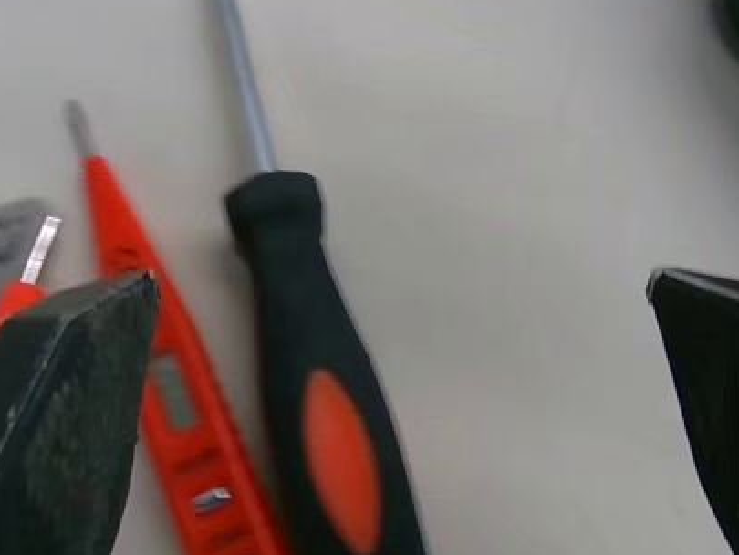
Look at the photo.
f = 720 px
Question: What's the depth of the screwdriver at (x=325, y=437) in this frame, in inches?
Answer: 5.8

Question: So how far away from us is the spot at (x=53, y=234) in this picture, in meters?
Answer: 0.178

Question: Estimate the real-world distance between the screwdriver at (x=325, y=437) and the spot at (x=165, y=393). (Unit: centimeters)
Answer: 3.8

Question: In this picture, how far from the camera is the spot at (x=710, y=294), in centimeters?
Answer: 8.3

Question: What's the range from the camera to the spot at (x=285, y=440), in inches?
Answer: 5.9

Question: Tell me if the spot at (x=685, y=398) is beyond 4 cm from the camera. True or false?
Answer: True.

